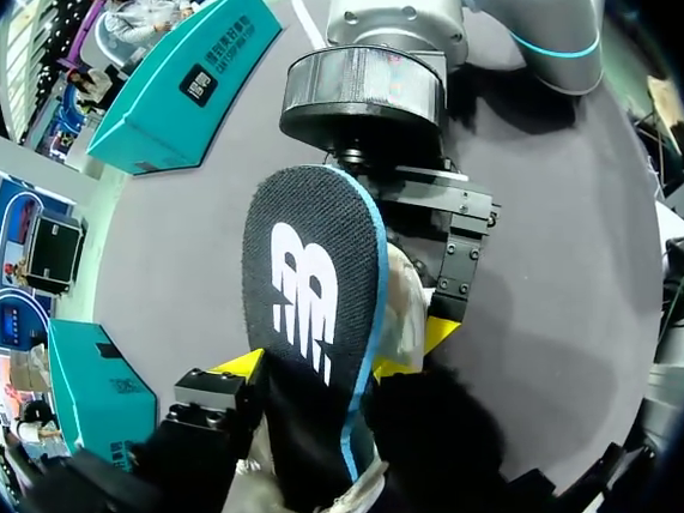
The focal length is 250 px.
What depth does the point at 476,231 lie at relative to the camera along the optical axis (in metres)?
0.118

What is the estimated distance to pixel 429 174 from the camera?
12.1cm

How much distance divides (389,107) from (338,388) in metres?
0.097

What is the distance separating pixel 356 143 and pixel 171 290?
1.010 ft

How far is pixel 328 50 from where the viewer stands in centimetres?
6.6

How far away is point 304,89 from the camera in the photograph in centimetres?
7.4

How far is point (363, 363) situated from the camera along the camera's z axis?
0.251 feet

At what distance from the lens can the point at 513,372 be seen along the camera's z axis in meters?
0.149

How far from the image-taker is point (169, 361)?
259 mm

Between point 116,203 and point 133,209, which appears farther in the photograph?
point 116,203

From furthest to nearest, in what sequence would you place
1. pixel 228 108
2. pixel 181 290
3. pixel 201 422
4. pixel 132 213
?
1. pixel 132 213
2. pixel 228 108
3. pixel 181 290
4. pixel 201 422

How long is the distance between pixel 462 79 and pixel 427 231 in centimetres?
19.5

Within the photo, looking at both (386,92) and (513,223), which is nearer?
(386,92)

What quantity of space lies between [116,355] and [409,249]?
1.647 ft

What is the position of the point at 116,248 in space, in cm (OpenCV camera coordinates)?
(-46.6, -1.9, 37.3)

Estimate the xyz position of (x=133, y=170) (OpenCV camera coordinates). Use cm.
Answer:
(-43.1, -18.4, 37.4)

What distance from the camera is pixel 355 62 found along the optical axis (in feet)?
0.213
